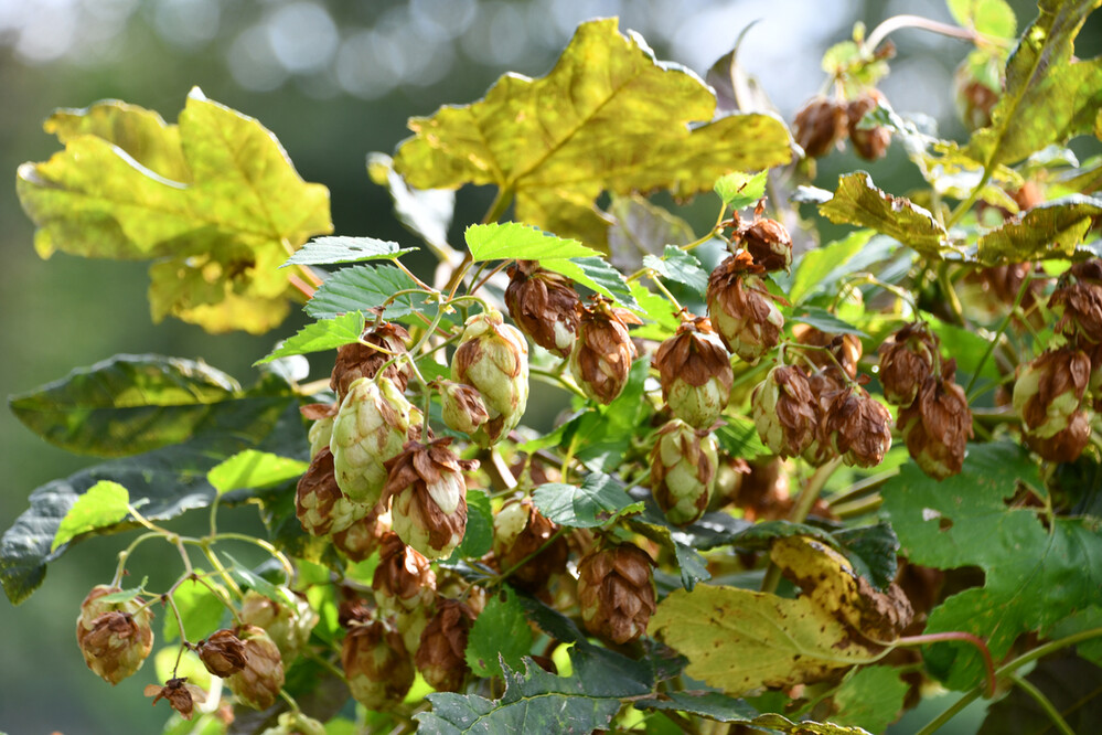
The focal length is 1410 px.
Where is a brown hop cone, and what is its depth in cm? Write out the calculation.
Location: (428, 497)
Endpoints: (424, 444), (434, 557)
Span in the image = √((434 − 424)² + (557 − 444)²) = 113 px
Physical span ≈ 3.2 cm
Distance = focal length × physical span ÷ span in the image = 1410 × 3.2 ÷ 113 = 39.9 cm
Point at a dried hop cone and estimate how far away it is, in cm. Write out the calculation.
Location: (494, 372)
Endpoints: (487, 310), (502, 437)
Span in the image = √((502 − 487)² + (437 − 310)²) = 128 px
Physical span ≈ 3.7 cm
Distance = focal length × physical span ÷ span in the image = 1410 × 3.7 ÷ 128 = 40.8 cm
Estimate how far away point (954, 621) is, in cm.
50.6
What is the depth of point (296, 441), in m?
0.582
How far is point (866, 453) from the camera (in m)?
0.456
